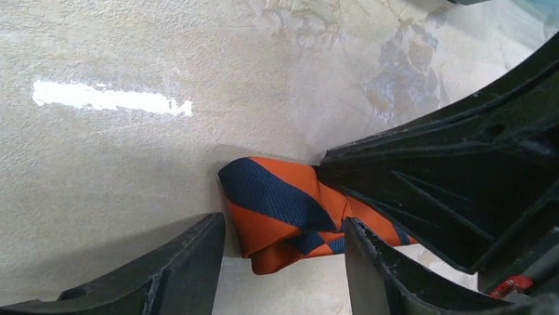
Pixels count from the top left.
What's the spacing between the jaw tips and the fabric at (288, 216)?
From the fingertips, the distance to the fabric at (288, 216) comes to 1.0 cm.
